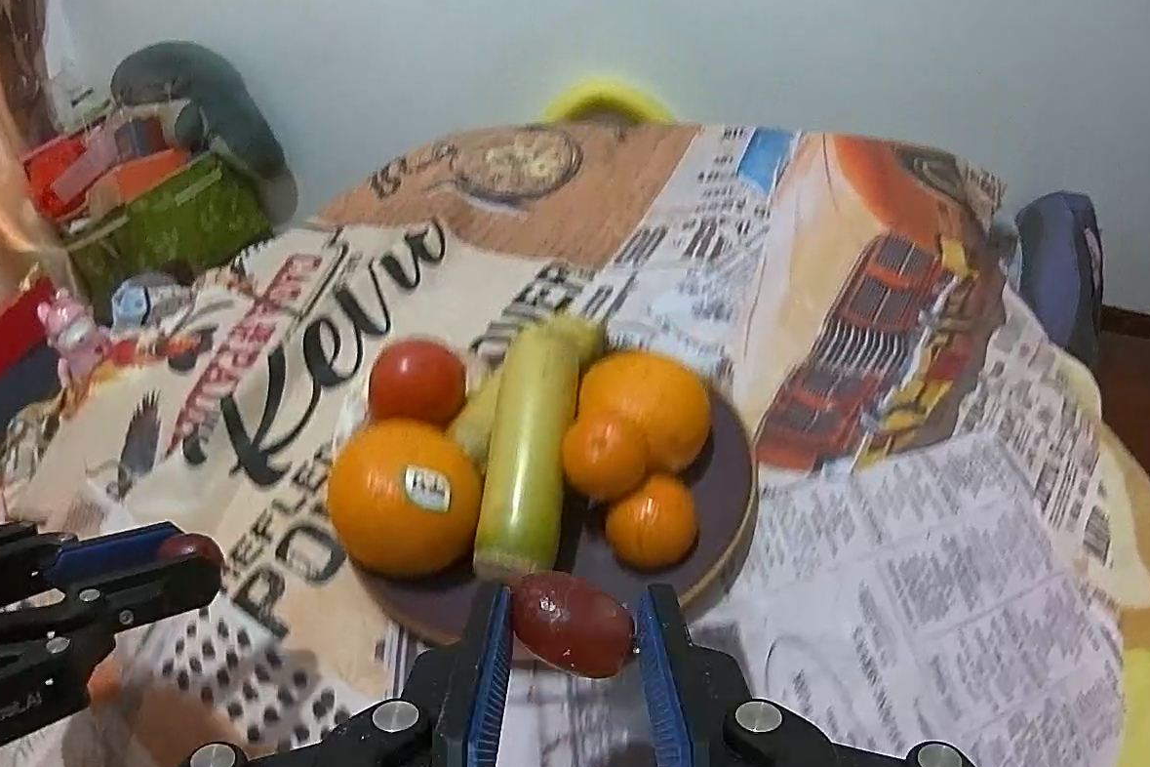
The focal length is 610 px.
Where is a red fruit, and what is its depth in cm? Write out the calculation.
Location: (562, 614)
Endpoints: (550, 664), (590, 585)
Span in the image = sqrt((590 - 550)^2 + (664 - 585)^2) = 89 px
Physical span ≈ 1.9 cm
Distance from the camera = focal length * physical span / span in the image = 610 * 1.9 / 89 = 13.0 cm
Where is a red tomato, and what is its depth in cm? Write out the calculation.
Location: (416, 377)
Endpoints: (370, 375), (465, 387)
Span in the image = sqrt((465 - 370)^2 + (387 - 375)^2) = 96 px
Physical span ≈ 4.6 cm
Distance from the camera = focal length * physical span / span in the image = 610 * 4.6 / 96 = 29.2 cm
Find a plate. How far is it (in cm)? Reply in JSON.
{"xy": [431, 605], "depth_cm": 24.0}
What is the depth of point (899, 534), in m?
0.240
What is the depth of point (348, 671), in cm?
22.8
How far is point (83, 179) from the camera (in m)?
1.051
